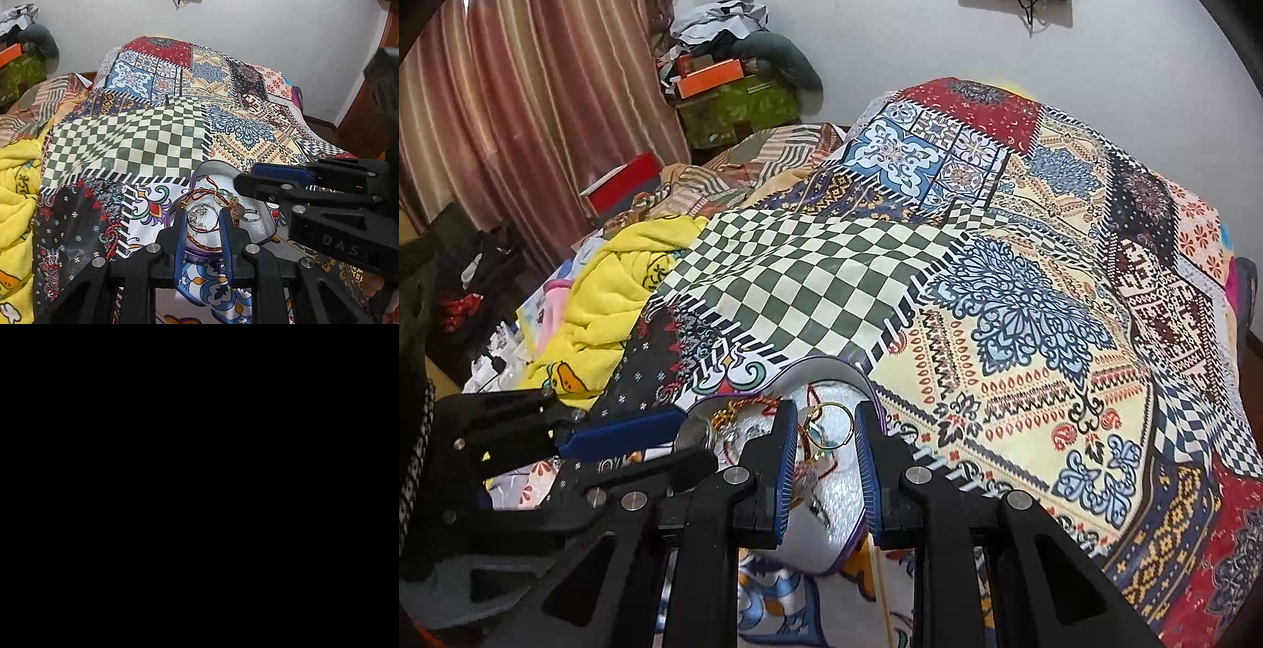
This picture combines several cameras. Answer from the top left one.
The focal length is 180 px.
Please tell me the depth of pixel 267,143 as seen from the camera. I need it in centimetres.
25.2 centimetres.
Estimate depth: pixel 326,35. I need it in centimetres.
103.4 centimetres.
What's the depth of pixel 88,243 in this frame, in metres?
0.140 metres.
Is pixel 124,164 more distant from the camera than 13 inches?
No.
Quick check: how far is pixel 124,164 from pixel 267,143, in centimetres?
19.3 centimetres.
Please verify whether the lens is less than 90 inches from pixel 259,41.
Yes.
